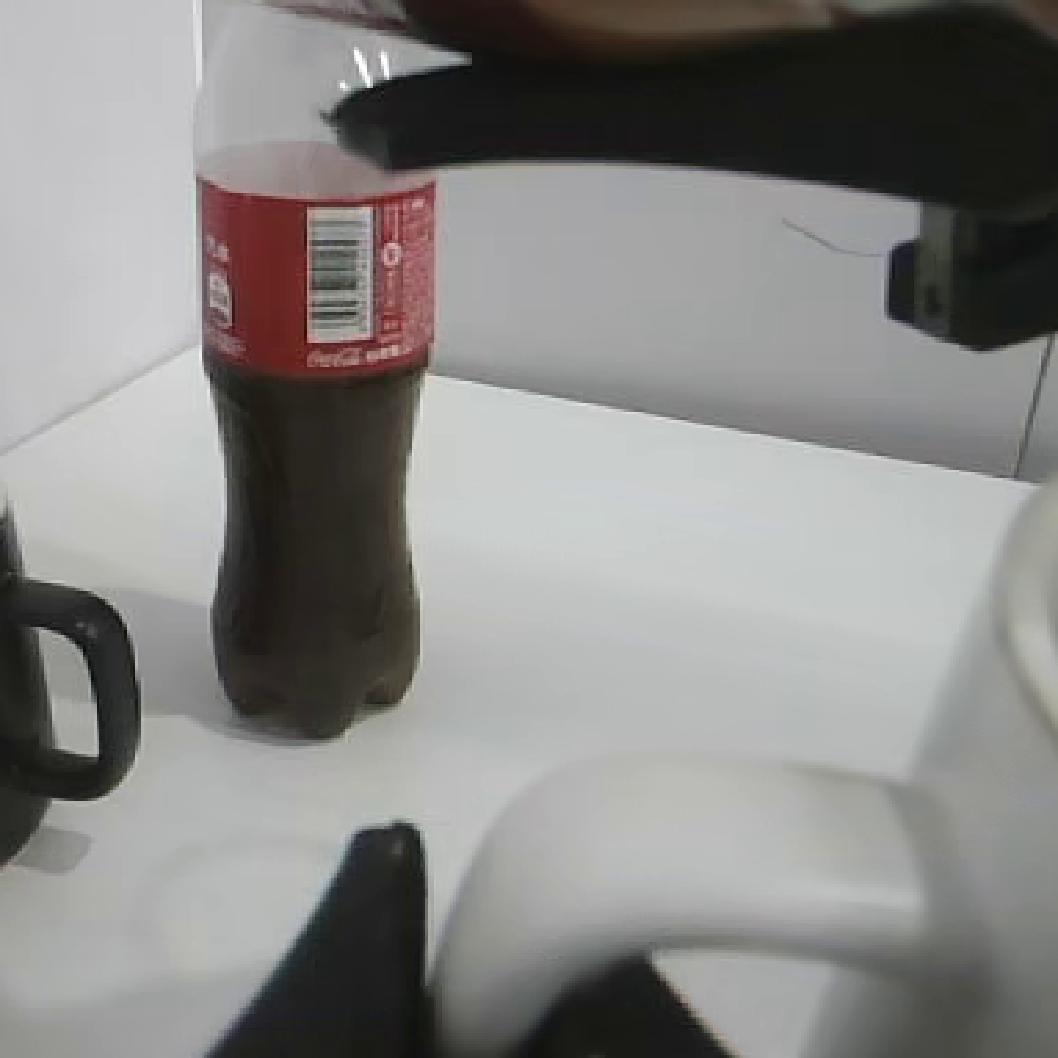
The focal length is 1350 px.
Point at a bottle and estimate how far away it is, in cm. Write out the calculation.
Position in the image: (313, 238)
Edge pixels: (209, 375), (424, 368)
Apparent span = sqrt((424 - 209)**2 + (375 - 368)**2) = 215 px
Real span ~ 5.6 cm
Distance from the camera = focal length * real span / apparent span = 1350 * 5.6 / 215 = 35.2 cm
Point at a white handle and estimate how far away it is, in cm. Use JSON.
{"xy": [628, 857], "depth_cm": 8.0}
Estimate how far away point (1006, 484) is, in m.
0.579
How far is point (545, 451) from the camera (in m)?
0.593
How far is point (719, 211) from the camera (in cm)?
60.6
